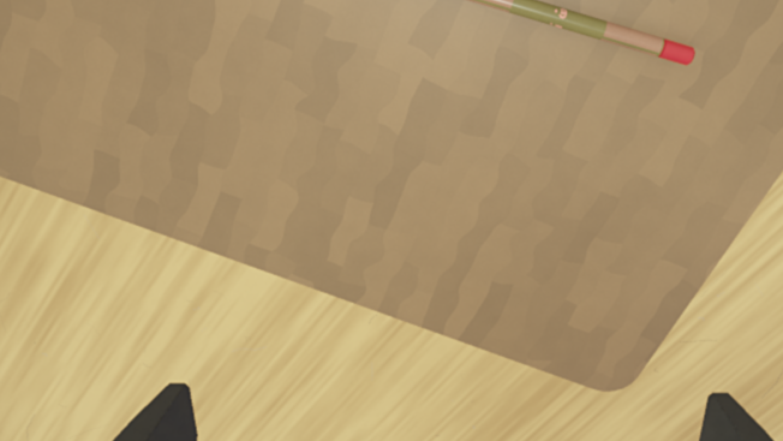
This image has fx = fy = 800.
How far forward, along the gripper's axis, is the pen at (536, 10) from the tips of the jaws? [inches] -> 8.1 inches along the approach axis.
How far forward, along the gripper's axis, is the point at (36, 148) from the tips of the jaws? [inches] -> 8.6 inches along the approach axis.
How far forward, along the gripper's axis, is the point at (410, 188) from the tips of the jaws? [inches] -> 8.5 inches along the approach axis.
